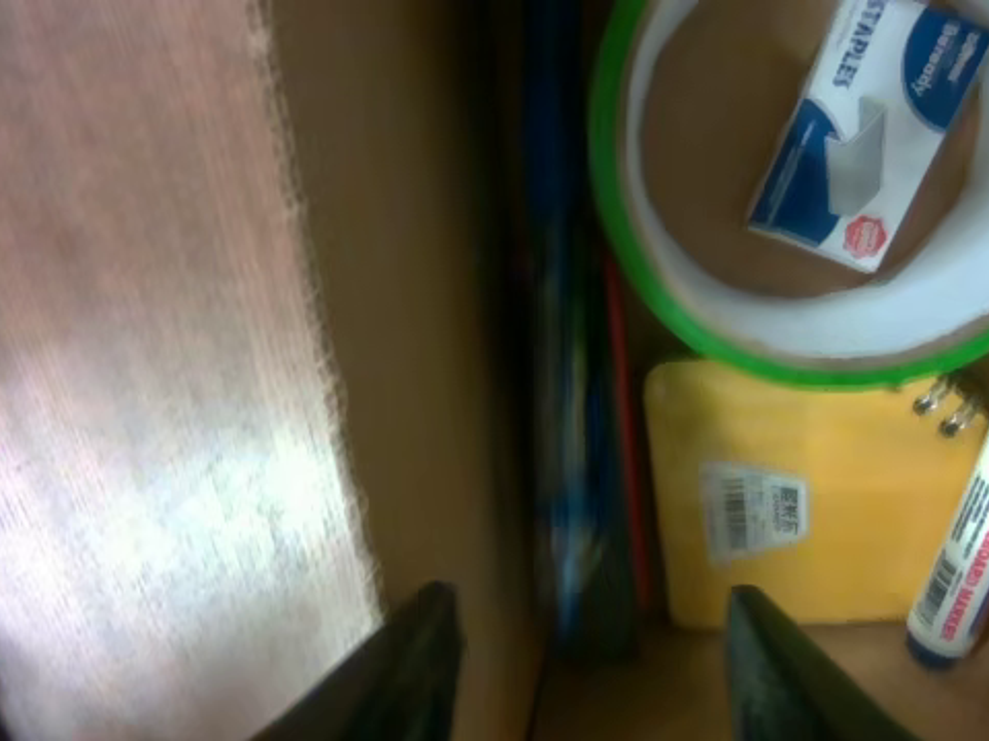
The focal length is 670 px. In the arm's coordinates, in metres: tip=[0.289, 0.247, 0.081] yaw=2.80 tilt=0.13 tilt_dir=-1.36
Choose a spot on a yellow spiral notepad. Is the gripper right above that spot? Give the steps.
Yellow spiral notepad: at (808, 476)
Where the gripper would land: (610, 458)
Error right in the picture ≈ 0.047 m
Error up in the picture ≈ -0.014 m
Picture right, in the arm's axes = (cos(yaw), sin(yaw)) = (cos(2.80), sin(2.80)) = (-0.942, 0.335)
Picture up, in the arm's axes = (-sin(yaw), cos(yaw)) = (-0.335, -0.942)
Move = error right × picture right + error up × picture up = 0.047 × (-0.942, 0.335) + (-0.014) × (-0.335, -0.942) = (-0.040, 0.029) m
New position = tip + move = (0.289, 0.247) + (-0.040, 0.029) = (0.249, 0.276) m
Length of the move = √((-0.040)² + 0.029²) = 0.049 m
Lined up (within 0.02 m)? 0.049 ≥ 0.02, so no
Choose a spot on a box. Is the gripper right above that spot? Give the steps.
Box: at (895, 73)
Where the gripper would land: (610, 458)
Error right in the picture ≈ 0.055 m
Error up in the picture ≈ 0.078 m
Picture right, in the arm's axes = (cos(yaw), sin(yaw)) = (cos(2.80), sin(2.80)) = (-0.942, 0.335)
Picture up, in the arm's axes = (-sin(yaw), cos(yaw)) = (-0.335, -0.942)
Move = error right × picture right + error up × picture up = 0.055 × (-0.942, 0.335) + 0.078 × (-0.335, -0.942) = (-0.078, -0.055) m
New position = tip + move = (0.289, 0.247) + (-0.078, -0.055) = (0.211, 0.192) m
Length of the move = √((-0.078)² + (-0.055)²) = 0.095 m
Lined up (within 0.02 m)? 0.095 ≥ 0.02, so no
